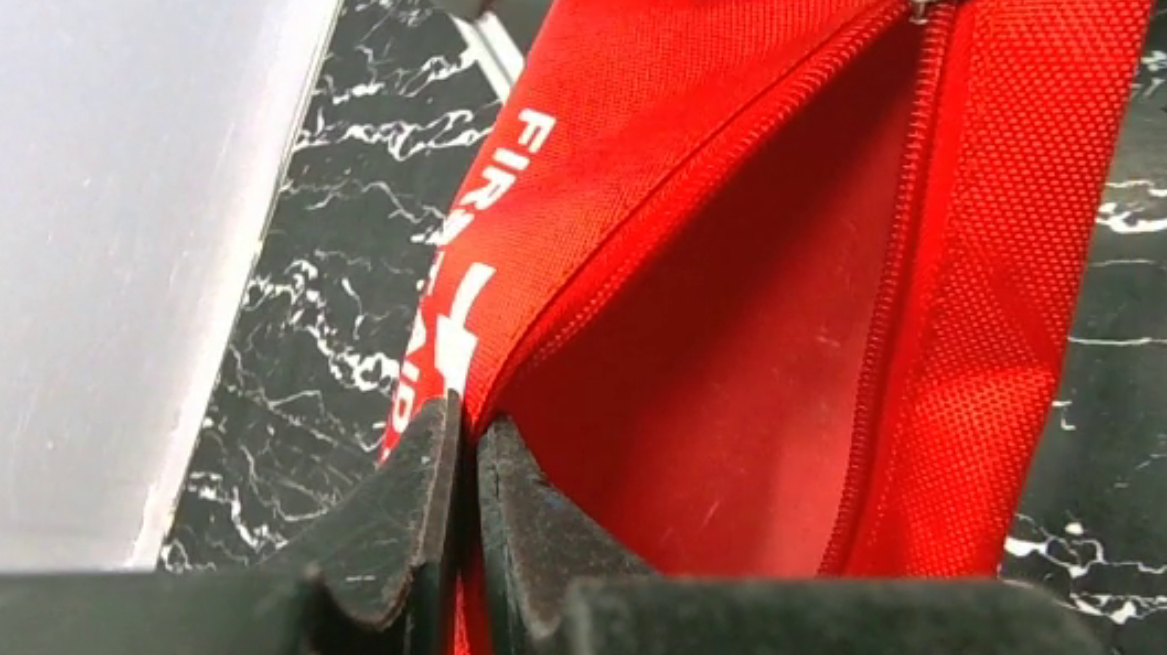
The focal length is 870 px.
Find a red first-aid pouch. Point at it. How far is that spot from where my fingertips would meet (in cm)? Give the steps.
Where the fingertips would meet: at (469, 431), depth ~ 14.9 cm
Red first-aid pouch: at (757, 265), depth ~ 15.5 cm
Forward = object depth - fingertip depth = 15.5 - 14.9 = 0.6 cm
Right of the fingertips ~ 5.1 cm
Down from the fingertips ~ -2.9 cm
Distance = sqrt(forward**2 + right**2 + down**2) = sqrt(0.6**2 + 5.1**2 + (-2.9)**2) = 5.9 cm
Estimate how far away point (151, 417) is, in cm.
68.1
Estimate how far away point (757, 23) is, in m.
0.15
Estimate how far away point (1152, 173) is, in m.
0.30
